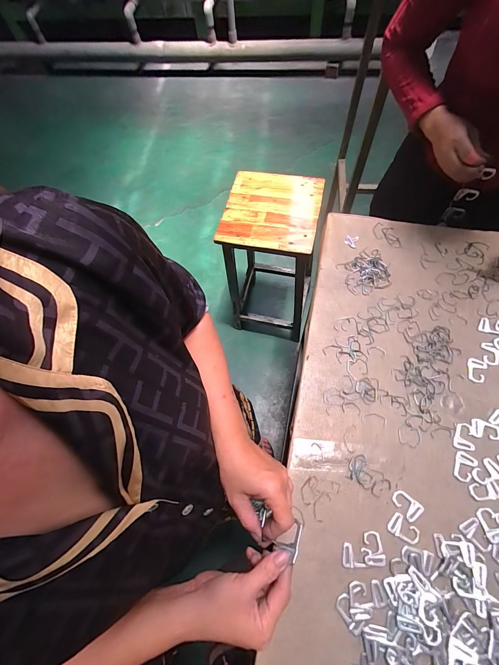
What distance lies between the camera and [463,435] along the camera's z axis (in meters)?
0.489

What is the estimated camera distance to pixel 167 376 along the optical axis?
29.2cm

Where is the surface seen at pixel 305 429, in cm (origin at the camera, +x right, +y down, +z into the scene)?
(9.4, 16.2, 50.7)

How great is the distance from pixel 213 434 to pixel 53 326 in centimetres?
22.9

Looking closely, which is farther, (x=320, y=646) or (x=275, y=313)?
(x=275, y=313)

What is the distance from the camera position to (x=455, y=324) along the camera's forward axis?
0.571 meters

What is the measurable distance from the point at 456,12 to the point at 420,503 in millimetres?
862

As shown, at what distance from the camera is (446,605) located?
0.402 m

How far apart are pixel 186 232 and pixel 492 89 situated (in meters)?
1.506

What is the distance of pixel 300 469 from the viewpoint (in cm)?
48.0

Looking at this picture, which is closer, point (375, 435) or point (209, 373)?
point (209, 373)

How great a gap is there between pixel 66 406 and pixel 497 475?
1.942ft

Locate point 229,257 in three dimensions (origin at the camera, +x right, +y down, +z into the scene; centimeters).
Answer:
(-6.9, -26.1, 105.0)

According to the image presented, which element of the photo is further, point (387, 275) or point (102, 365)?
point (387, 275)

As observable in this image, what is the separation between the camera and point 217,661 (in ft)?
2.636

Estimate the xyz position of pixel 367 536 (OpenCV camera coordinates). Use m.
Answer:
(0.172, 0.297, 0.440)

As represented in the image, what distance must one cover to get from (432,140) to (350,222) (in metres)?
0.212

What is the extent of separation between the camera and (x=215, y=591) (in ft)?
0.976

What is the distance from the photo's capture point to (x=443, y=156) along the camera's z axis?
593 mm

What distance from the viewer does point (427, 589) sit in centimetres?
40.9

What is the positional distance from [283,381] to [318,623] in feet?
3.146

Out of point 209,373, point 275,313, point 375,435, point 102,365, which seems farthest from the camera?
point 275,313

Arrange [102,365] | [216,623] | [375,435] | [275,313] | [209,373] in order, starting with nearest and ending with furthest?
[102,365] < [216,623] < [209,373] < [375,435] < [275,313]
